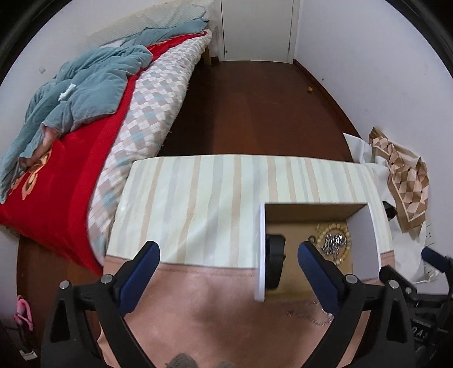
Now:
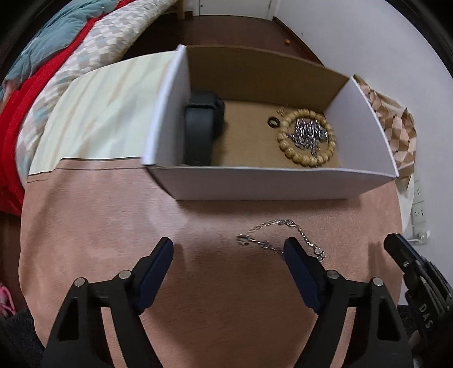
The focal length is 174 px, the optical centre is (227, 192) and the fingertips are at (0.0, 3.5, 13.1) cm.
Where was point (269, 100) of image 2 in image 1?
[310, 221]
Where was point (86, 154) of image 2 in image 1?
[183, 259]
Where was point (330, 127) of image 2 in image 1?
[349, 234]
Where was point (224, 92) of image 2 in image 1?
[282, 219]
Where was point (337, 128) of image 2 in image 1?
[353, 236]
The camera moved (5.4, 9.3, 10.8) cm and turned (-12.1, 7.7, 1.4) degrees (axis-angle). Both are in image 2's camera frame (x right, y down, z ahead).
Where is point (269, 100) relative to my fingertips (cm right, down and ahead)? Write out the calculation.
In image 1: (310, 221)
Lens distortion: too large to triangulate
Estimated depth ~ 17.5 cm
Right of the camera ~ 4.8 cm
Down from the camera ~ -10.5 cm
Offset = (right, down, depth) - fingertips = (4.8, -10.5, 17.5) - (0.0, 3.5, 13.1) = (4.8, -14.0, 4.4) cm
If I closed now, would that point be between the fingertips? no
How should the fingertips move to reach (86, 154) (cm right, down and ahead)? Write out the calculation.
In image 1: (183, 259)
Lens distortion: too large to triangulate
Estimated depth ~ 13.9 cm
Right of the camera ~ -15.3 cm
Down from the camera ~ -4.1 cm
Offset = (right, down, depth) - fingertips = (-15.3, -4.1, 13.9) - (0.0, 3.5, 13.1) = (-15.3, -7.6, 0.8) cm
If I closed now, would that point be between the fingertips? no
